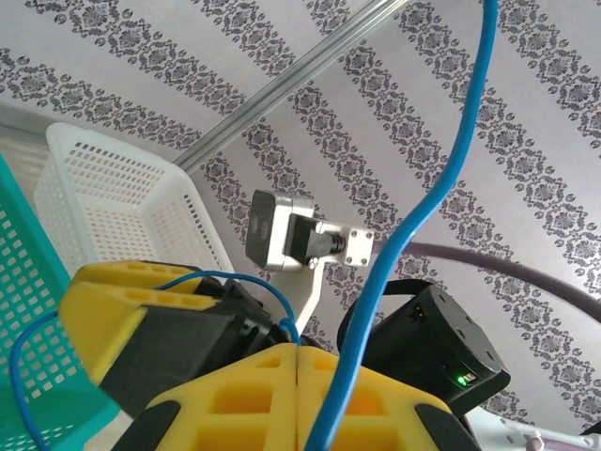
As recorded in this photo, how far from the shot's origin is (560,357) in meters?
0.653

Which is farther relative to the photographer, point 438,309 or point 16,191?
point 16,191

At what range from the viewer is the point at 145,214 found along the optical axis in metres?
0.652

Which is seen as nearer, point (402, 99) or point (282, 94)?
point (402, 99)

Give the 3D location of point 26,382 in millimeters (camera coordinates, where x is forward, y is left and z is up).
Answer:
(335, 245, -141)

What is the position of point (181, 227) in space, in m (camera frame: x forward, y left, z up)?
(0.638, 0.194, 0.001)

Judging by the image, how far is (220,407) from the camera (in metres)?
0.070

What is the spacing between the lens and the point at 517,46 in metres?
0.666

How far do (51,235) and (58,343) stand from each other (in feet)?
0.560

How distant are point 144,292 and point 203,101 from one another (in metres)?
0.657

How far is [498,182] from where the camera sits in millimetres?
681

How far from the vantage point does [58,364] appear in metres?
0.332

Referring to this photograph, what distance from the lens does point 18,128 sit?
54.6 centimetres

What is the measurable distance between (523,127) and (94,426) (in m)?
0.768

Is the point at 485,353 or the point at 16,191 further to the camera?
the point at 16,191

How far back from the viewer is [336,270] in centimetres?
79.0

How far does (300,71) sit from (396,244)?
802mm
